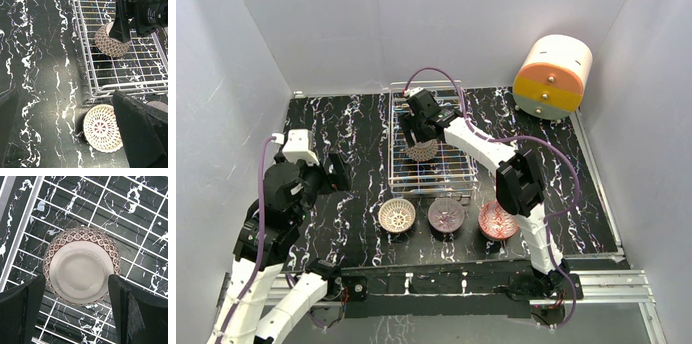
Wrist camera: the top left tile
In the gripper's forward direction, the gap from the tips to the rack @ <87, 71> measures 22.8cm.
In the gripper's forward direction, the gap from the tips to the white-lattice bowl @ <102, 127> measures 7.8cm.
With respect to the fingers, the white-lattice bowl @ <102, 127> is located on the right.
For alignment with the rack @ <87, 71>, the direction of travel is right.
